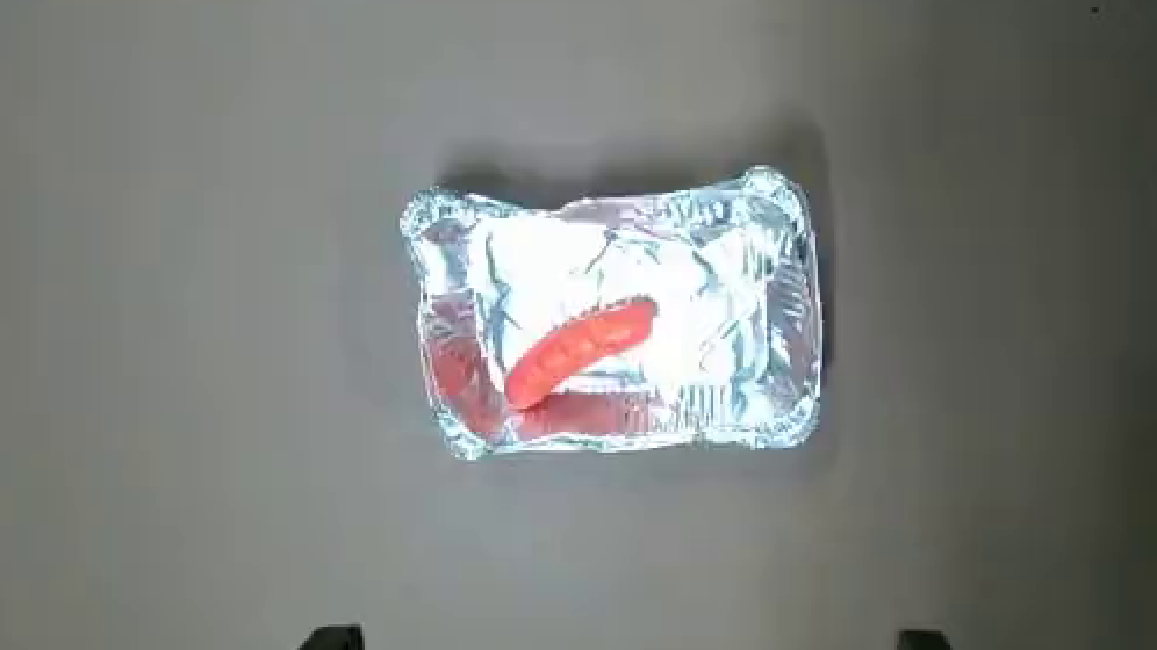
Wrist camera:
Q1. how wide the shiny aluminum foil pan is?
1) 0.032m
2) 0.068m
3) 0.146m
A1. 3

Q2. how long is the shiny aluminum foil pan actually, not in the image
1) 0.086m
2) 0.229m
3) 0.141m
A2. 2

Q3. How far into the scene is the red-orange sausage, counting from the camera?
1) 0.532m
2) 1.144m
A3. 1

